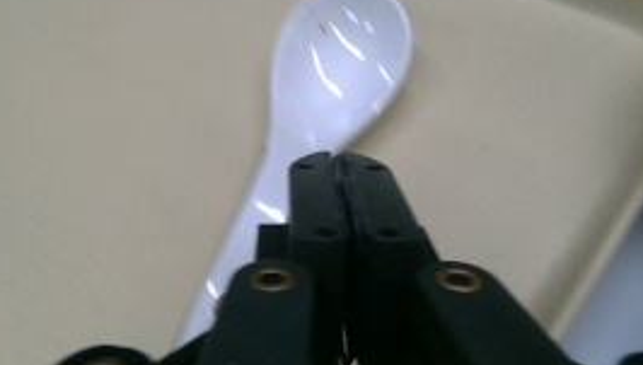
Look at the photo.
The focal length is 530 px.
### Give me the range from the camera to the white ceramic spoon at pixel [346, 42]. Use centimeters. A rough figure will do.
about 18 centimetres

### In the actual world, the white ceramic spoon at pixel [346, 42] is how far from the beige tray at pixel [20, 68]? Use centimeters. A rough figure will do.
about 13 centimetres

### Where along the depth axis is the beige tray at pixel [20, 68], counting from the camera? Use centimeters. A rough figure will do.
about 20 centimetres

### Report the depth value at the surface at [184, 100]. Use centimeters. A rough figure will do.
about 19 centimetres

